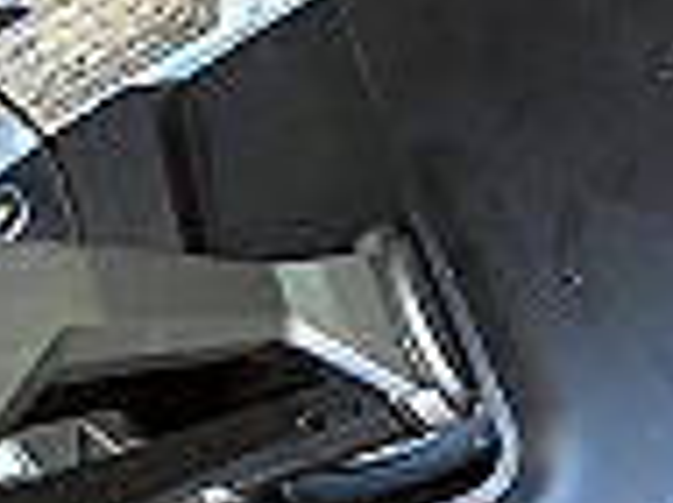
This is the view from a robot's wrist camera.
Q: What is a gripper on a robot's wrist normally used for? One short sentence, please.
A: It is used to grasp and hold objects.
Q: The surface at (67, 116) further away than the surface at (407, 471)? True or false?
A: True
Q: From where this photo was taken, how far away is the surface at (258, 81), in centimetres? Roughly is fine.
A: 55
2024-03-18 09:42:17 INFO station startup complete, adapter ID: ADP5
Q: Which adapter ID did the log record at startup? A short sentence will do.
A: The log recorded adapter ID ADP5.
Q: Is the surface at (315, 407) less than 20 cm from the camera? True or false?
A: False
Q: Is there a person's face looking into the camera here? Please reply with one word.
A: No
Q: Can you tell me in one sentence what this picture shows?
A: A blurry close-up shows an angular grey-green piece and shiny dark parts against a dark surface, with a beige textured area in the upper left corner.
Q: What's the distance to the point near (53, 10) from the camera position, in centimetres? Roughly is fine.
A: 63
